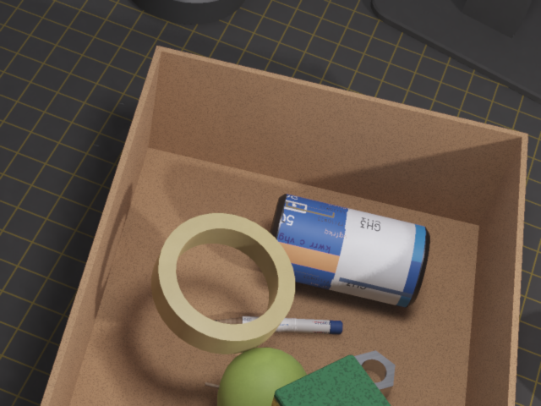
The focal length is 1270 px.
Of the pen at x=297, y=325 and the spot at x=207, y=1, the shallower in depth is the pen at x=297, y=325.
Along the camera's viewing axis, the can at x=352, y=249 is 973 mm out.
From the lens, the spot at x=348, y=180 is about 1071 mm away.
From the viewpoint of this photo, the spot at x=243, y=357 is 898 mm away.
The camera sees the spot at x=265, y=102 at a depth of 1015 mm.
